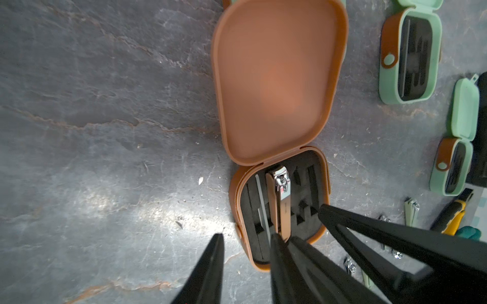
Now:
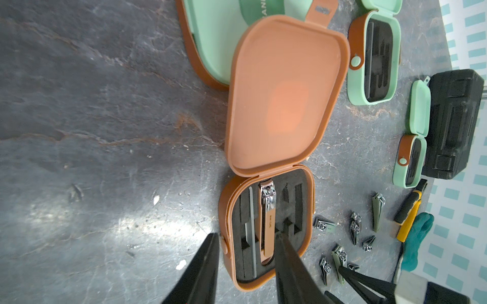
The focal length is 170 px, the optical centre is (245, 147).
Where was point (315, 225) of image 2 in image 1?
hidden
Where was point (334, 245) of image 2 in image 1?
hidden
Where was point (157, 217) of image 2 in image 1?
[201, 196]
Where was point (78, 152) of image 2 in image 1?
[147, 136]
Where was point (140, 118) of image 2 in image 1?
[192, 110]
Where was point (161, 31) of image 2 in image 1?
[211, 38]
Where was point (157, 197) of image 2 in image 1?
[202, 178]
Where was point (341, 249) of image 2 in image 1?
hidden
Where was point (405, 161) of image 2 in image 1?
[444, 166]
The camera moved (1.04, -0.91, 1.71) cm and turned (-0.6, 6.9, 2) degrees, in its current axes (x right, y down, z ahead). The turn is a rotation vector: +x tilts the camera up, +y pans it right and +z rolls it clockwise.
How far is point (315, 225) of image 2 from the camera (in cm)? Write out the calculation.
In image 1: hidden, so can't triangulate
Depth by eye ~ 23.2 cm
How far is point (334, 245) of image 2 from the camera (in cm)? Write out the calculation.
In image 1: hidden, so can't triangulate
Depth by eye ~ 27.2 cm
